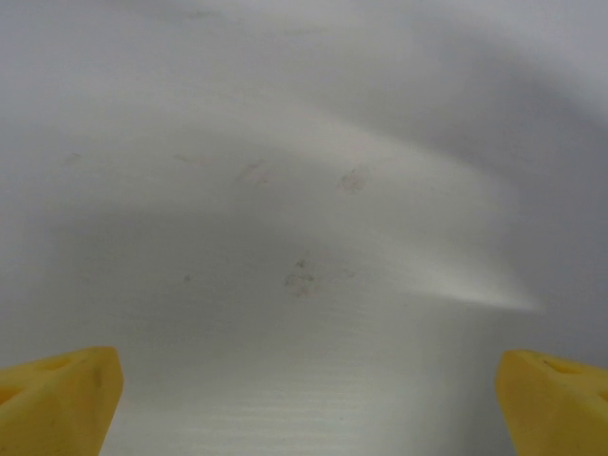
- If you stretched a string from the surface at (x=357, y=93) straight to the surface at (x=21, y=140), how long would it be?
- 141 mm.
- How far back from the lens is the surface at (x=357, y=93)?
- 184 mm.
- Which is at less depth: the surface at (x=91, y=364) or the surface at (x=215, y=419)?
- The surface at (x=91, y=364).
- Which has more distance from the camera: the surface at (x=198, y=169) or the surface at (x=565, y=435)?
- The surface at (x=198, y=169).
